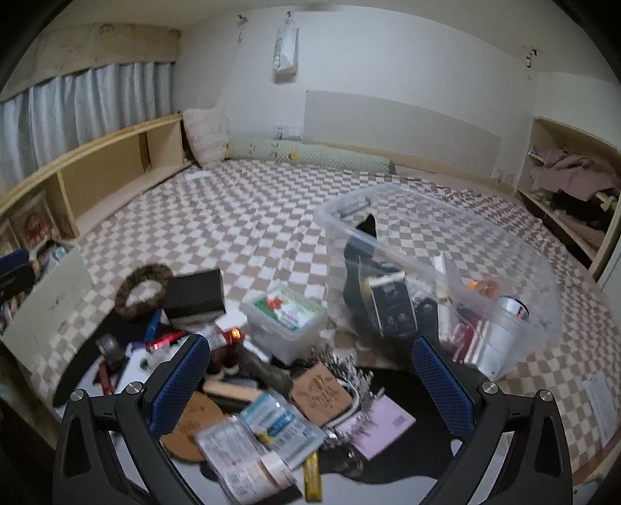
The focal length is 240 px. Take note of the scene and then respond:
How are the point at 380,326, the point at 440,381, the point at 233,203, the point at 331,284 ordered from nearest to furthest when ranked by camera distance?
1. the point at 440,381
2. the point at 380,326
3. the point at 331,284
4. the point at 233,203

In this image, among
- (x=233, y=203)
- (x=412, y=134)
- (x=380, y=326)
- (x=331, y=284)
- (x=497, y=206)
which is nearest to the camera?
(x=380, y=326)

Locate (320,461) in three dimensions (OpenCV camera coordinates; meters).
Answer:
(0.010, 0.243, 0.227)

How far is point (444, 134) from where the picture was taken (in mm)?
1032

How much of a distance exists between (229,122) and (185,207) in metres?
0.785

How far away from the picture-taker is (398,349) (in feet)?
1.137

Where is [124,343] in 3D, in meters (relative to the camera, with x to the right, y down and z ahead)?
(-0.351, 0.143, 0.327)

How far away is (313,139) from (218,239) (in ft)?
2.934

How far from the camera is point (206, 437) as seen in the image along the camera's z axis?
218mm

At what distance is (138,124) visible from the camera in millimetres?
650

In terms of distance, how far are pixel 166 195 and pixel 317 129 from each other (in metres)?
0.849

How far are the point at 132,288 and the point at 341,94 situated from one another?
4.096 ft

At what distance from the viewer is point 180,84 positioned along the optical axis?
3.327 feet

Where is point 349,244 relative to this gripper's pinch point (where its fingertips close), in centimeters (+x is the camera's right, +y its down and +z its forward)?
(5.1, -6.8, 20.5)

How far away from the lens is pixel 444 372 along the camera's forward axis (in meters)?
0.076

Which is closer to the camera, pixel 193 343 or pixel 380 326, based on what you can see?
pixel 193 343

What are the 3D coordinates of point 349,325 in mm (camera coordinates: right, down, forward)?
(66, 106, 420)

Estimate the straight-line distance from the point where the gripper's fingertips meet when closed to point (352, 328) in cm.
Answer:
30.1

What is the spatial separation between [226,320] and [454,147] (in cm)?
139.9

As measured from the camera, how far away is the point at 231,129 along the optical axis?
3.964ft

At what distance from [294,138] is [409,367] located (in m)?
1.267

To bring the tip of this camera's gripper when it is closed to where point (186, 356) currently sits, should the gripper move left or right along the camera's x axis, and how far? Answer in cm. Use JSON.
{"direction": "left", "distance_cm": 5.4}

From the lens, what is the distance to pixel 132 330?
1.161 feet

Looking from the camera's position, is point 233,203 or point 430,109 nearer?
point 233,203

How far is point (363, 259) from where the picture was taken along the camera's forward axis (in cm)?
34.3

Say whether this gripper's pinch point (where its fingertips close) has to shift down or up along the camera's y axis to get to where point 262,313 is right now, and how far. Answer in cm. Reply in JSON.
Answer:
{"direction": "down", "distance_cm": 3.0}
